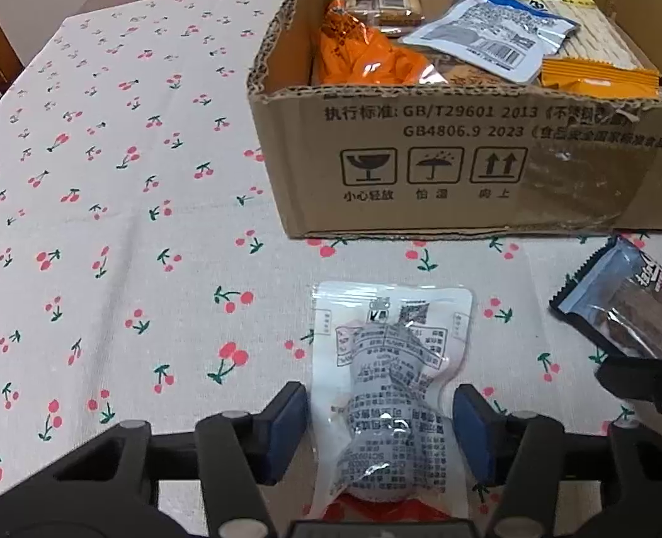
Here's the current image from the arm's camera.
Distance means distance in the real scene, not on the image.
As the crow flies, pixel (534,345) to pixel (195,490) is 13.8 centimeters.
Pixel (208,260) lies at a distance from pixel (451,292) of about 10.5 centimeters.
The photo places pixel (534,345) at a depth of 16.8 centimeters.
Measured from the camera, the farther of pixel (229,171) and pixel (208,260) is pixel (229,171).
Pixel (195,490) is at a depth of 14.7 centimeters.
